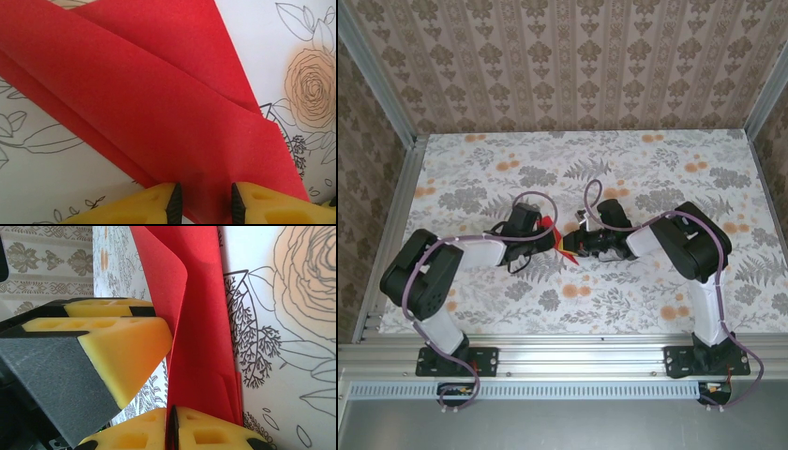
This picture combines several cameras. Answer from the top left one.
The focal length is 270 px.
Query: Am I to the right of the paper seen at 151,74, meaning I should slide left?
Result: Yes
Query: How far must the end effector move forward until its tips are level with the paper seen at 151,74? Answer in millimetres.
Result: 10 mm
